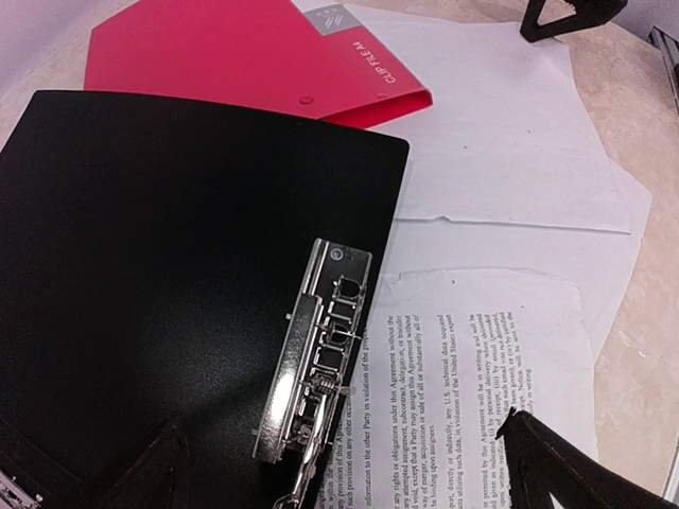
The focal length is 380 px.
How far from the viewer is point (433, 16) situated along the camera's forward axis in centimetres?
30.2

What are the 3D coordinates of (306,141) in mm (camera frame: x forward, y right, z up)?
(203, -19, 63)

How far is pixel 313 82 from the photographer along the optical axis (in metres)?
0.227

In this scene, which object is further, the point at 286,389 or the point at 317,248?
the point at 317,248

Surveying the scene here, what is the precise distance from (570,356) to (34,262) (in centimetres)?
32.1

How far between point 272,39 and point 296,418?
10.22 inches

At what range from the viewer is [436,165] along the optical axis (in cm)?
22.1

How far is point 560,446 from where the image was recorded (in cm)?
6.9

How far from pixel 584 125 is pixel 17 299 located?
42.3 cm

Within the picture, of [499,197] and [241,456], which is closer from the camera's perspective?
[241,456]

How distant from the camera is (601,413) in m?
0.156

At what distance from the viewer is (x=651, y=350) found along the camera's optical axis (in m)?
0.168

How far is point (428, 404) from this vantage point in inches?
6.44

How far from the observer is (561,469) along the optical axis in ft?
0.207

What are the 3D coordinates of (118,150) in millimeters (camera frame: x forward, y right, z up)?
(205, -142, 67)

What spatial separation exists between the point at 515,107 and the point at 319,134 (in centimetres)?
15.4

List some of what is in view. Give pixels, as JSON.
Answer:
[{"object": "ring clip", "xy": [318, 355]}]

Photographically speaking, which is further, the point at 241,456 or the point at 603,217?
the point at 603,217
